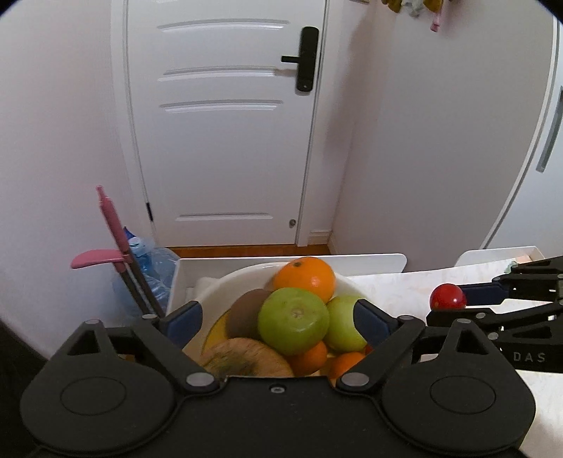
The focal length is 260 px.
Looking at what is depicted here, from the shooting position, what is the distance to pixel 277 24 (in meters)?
0.718

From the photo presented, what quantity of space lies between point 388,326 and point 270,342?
97 mm

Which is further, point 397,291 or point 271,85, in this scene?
point 271,85

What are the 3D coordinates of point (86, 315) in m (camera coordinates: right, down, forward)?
(-0.632, 0.237, 0.672)

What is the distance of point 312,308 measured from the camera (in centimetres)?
18.3

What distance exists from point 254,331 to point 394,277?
20.1 centimetres

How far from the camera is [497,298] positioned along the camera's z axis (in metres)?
0.150

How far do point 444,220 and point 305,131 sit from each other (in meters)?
0.698

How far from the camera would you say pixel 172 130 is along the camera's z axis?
0.954m

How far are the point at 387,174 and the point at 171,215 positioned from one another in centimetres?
100.4

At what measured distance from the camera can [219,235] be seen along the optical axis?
4.478ft

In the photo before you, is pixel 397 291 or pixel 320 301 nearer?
pixel 320 301

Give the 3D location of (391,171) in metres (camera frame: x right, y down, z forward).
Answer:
(0.378, -0.241, 0.797)

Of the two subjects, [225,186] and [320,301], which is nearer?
[320,301]

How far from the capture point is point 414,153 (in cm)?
65.8

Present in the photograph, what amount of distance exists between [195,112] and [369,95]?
694 mm

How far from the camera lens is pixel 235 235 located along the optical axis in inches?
54.26

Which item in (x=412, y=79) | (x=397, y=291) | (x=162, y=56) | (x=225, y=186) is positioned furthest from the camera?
(x=225, y=186)

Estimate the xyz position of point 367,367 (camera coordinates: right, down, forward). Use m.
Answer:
(0.025, 0.035, 0.066)

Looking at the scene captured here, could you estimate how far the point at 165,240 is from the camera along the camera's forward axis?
4.380 ft

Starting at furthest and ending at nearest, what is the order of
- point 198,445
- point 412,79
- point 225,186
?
1. point 225,186
2. point 412,79
3. point 198,445

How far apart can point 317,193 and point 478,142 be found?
883 mm

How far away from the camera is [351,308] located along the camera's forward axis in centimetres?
21.4
